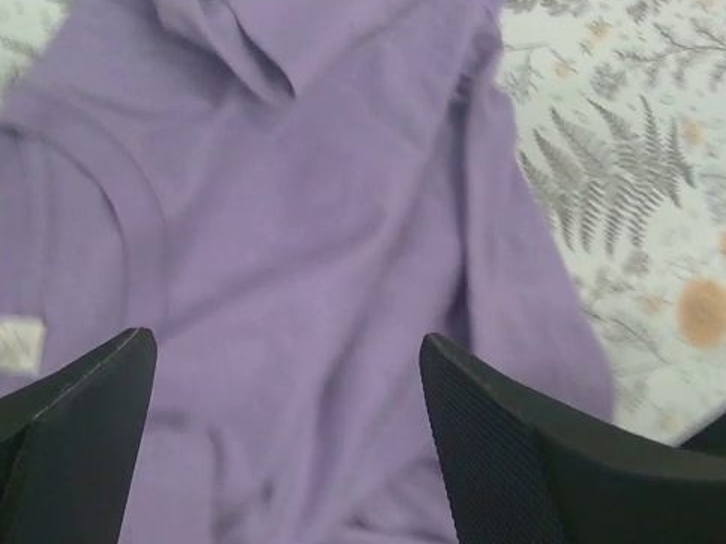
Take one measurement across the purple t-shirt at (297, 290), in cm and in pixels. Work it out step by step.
Real span ≈ 29.2 cm
Opposite edges: (44, 351), (548, 230)
Span in pixels = sqrt((548 - 44)^2 + (351 - 230)^2) = 518 px
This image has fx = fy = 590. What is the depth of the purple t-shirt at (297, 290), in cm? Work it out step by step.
Depth = focal length * real span / span in pixels = 590 * 29.2 / 518 = 33.3 cm
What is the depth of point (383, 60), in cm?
33.3
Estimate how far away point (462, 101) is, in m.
0.35
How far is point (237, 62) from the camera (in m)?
0.31
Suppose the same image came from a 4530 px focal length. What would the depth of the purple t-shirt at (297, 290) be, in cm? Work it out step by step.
Depth = focal length * real span / span in pixels = 4530 * 29.2 / 518 = 255.4 cm
